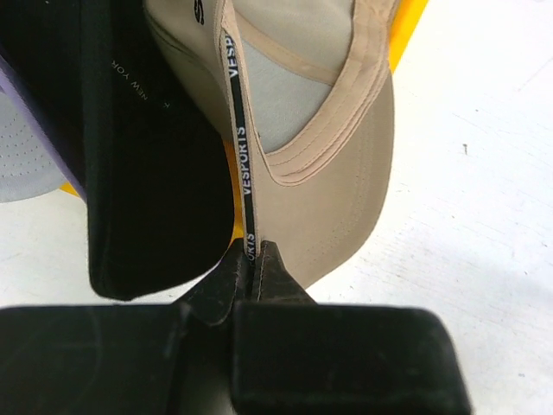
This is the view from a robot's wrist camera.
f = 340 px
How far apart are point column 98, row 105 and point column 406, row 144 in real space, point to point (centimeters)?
27.4 centimeters
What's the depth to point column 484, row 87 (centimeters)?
31.7 centimeters
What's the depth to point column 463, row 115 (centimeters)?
31.7 centimeters
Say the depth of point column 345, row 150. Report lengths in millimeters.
249 millimeters
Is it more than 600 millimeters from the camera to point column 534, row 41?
No
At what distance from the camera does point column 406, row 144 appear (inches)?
12.4 inches
